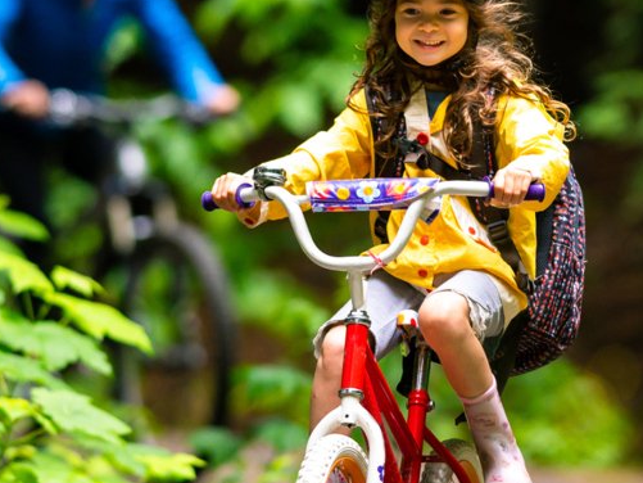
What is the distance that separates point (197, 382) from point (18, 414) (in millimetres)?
6519

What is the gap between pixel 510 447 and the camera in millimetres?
11270

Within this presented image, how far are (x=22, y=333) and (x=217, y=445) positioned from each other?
6.40ft

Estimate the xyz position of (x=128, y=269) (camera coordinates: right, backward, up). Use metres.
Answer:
(-0.75, -19.13, -0.11)

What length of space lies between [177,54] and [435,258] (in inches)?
316

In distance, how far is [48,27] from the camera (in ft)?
62.2

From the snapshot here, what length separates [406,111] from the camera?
11322mm

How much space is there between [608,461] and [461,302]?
16414mm

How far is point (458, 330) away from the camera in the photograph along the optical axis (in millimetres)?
10575

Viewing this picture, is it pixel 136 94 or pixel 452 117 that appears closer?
pixel 452 117

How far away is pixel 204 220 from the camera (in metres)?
31.6

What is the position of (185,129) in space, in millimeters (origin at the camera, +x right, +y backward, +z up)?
(-657, -23642, 543)

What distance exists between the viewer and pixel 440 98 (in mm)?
11317

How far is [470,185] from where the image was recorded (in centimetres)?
1030

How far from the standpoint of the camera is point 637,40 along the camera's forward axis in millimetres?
36458

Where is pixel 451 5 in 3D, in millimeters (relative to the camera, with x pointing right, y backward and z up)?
(296, -11195, 538)

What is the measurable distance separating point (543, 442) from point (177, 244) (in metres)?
9.25

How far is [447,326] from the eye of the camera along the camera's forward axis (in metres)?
10.5

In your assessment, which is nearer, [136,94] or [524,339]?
[524,339]

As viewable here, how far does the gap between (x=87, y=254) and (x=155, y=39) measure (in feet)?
3.66
